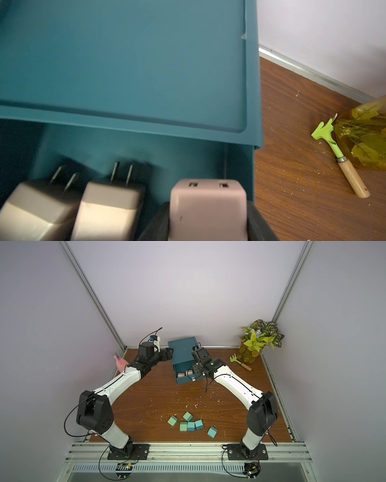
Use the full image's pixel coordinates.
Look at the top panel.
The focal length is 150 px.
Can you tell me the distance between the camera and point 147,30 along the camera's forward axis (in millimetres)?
124

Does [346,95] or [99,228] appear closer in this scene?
[99,228]

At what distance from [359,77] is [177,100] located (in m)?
0.494

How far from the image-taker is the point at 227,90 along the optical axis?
0.379 feet

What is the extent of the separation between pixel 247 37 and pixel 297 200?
0.345 meters

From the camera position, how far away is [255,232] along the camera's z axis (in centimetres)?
6.6

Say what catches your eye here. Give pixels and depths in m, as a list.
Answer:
- pink plug (208, 206): 0.074 m

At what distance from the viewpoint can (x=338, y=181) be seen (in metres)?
0.338

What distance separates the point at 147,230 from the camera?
0.069 m

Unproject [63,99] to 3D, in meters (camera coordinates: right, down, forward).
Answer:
(-0.078, -0.012, 0.094)

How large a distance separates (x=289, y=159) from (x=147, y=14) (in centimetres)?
37.9

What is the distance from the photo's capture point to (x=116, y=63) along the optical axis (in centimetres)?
10.9

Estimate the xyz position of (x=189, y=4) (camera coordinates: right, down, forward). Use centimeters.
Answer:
(-0.3, -9.9, 14.1)

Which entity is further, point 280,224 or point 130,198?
point 280,224

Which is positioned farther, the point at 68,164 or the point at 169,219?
the point at 68,164

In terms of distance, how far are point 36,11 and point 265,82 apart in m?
0.424

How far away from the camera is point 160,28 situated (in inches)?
4.97

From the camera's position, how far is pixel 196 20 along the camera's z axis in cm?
13.5
